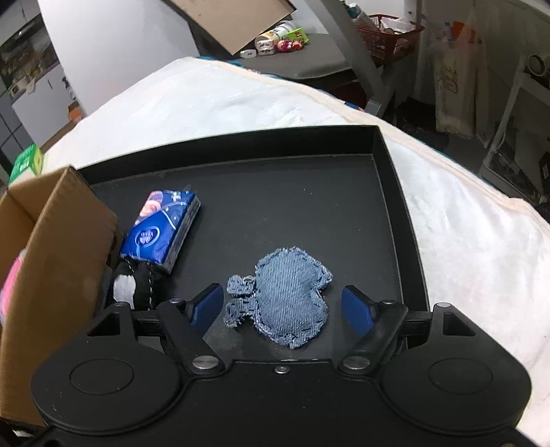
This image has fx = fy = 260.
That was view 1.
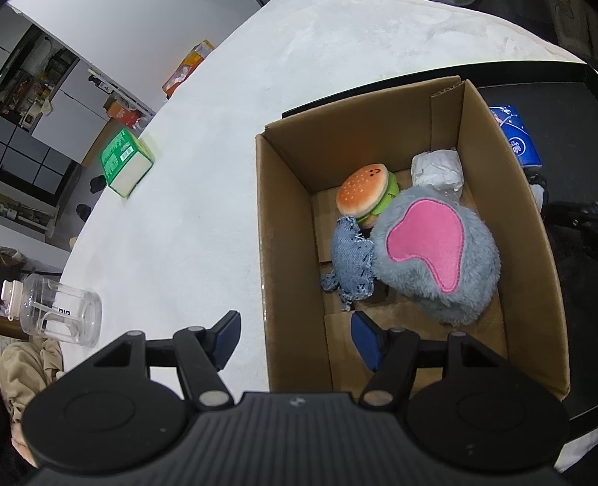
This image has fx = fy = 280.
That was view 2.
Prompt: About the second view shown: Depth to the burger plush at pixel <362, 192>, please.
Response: 17.9cm

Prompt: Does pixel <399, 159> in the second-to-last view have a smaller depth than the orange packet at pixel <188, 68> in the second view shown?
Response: yes

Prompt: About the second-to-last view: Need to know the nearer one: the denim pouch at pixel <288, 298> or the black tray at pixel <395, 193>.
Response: the denim pouch

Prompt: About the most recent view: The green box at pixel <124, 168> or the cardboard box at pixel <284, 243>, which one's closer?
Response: the cardboard box

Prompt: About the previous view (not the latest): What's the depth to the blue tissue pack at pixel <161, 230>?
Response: 17.6cm

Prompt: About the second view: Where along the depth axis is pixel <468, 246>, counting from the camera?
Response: 11.7cm

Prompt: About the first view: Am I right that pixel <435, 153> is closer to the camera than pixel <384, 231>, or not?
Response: no

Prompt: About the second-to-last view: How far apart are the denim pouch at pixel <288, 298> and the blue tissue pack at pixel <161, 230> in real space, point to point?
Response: 10.8cm

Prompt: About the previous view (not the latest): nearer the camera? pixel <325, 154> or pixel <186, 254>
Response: pixel <186, 254>

